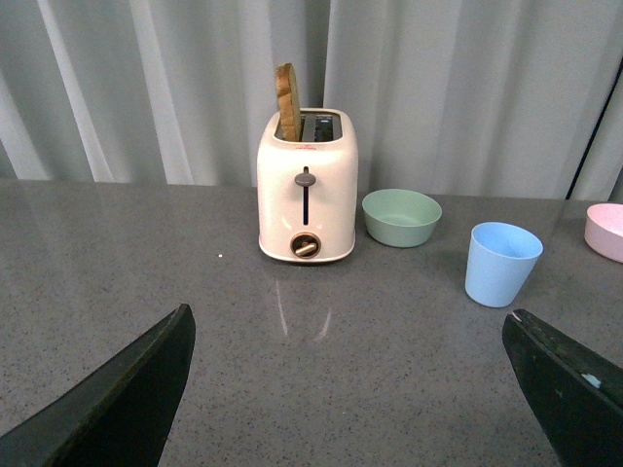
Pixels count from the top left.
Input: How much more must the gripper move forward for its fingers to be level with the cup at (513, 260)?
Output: 10.8 inches.
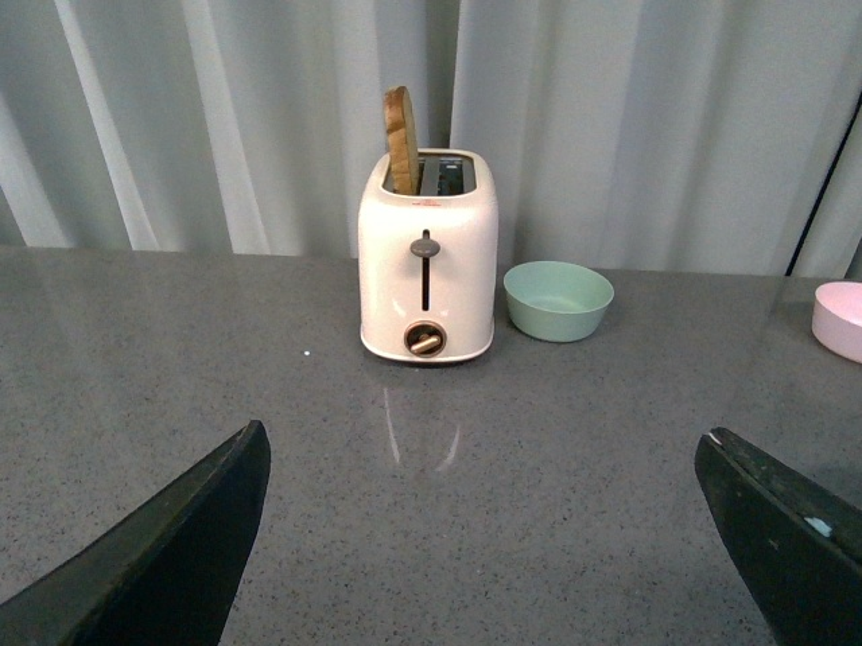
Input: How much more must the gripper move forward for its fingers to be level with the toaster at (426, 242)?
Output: 13.3 inches.
